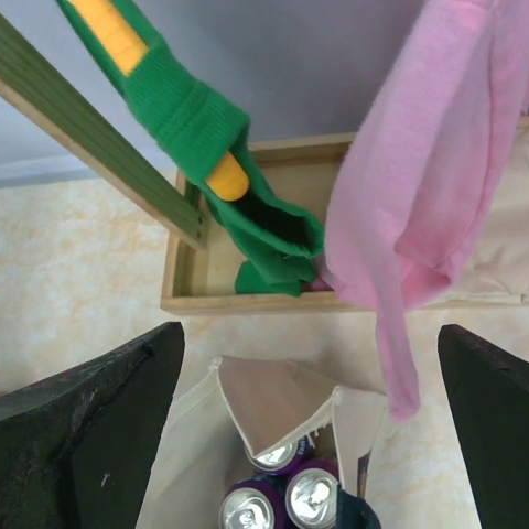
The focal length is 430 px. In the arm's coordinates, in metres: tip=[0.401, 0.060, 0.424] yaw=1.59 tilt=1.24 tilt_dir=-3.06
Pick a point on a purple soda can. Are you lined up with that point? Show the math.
Purple soda can: at (254, 504)
Spot straight below the gripper: (370, 401)
Offset right in the picture ≈ -0.108 m
Offset up in the picture ≈ -0.100 m
Picture right, in the arm's axes = (cos(yaw), sin(yaw)) = (cos(1.59), sin(1.59)) = (-0.019, 1.000)
Picture up, in the arm's axes = (-sin(yaw), cos(yaw)) = (-1.000, -0.019)
Move = offset right × picture right + offset up × picture up = -0.108 × (-0.019, 1.000) + (-0.100) × (-1.000, -0.019) = (0.102, -0.106) m
New position = tip + move = (0.401, 0.060) + (0.102, -0.106) = (0.503, -0.046) m
Length of the move = √(0.102² + (-0.106)²) = 0.147 m
Lined up (within 0.02 m)? 0.147 ≥ 0.02, so no
